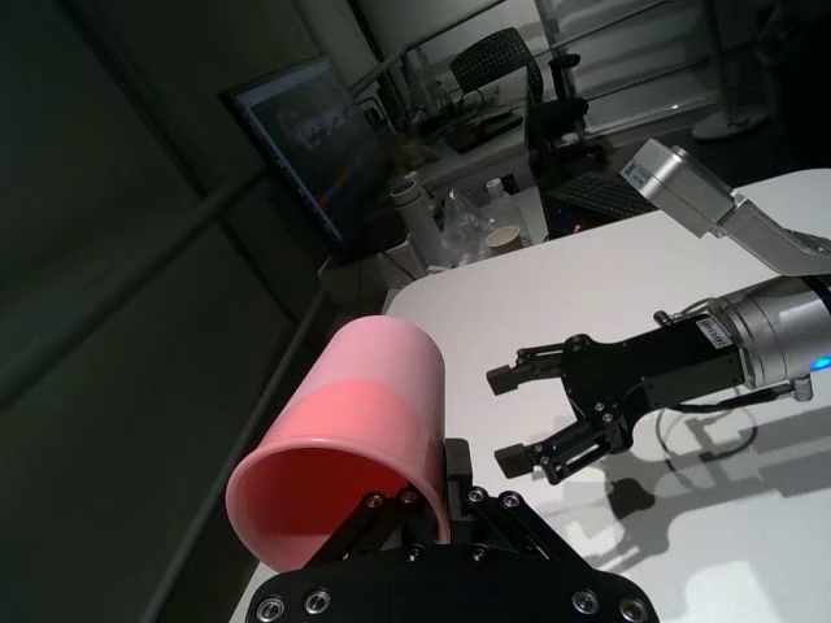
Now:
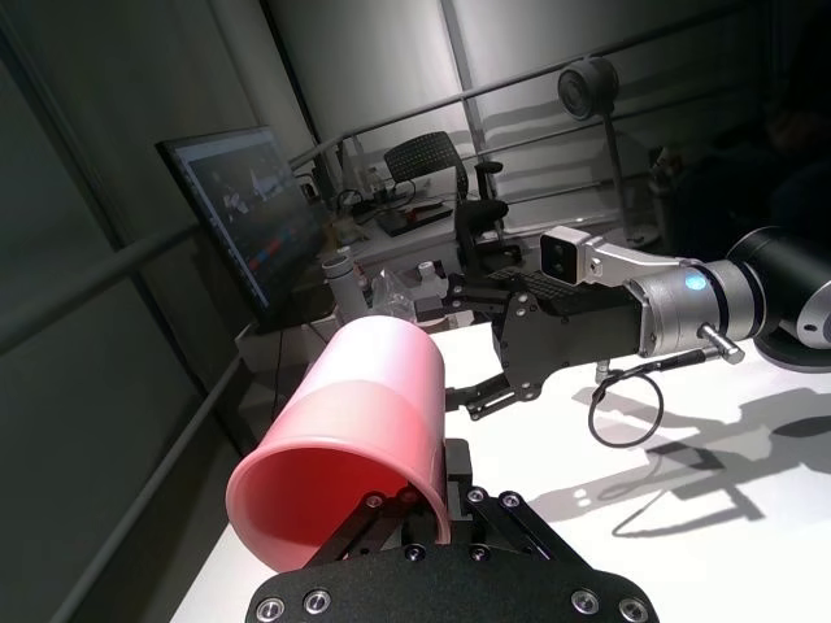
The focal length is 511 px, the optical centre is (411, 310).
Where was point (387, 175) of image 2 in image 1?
[454, 86]
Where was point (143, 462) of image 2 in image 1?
[251, 389]
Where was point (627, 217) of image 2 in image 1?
[729, 98]
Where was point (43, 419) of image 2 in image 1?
[163, 357]
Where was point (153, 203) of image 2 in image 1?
[228, 148]
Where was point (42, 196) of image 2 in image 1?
[130, 157]
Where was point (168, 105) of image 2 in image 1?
[228, 46]
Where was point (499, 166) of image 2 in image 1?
[576, 59]
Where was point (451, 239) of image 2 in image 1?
[522, 150]
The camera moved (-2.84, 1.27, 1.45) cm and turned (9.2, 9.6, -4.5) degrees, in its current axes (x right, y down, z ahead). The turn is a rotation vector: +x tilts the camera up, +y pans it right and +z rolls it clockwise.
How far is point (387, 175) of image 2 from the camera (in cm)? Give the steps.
Same point in image 1: (454, 86)
Lens distortion: small
Corrected for the turn = (454, 86) rotated by (-9.2, -9.6, 4.5) degrees = (381, 179)
Parallax in x = 381 - 387 = -6 px, too small to triangulate
Depth ≈ 345.9 cm
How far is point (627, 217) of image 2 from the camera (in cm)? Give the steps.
Same point in image 1: (729, 98)
Lens distortion: small
Corrected for the turn = (729, 98) rotated by (-9.2, -9.6, 4.5) degrees = (620, 221)
Parallax in x = 620 - 627 = -7 px, too small to triangulate
Depth ≈ 295.4 cm
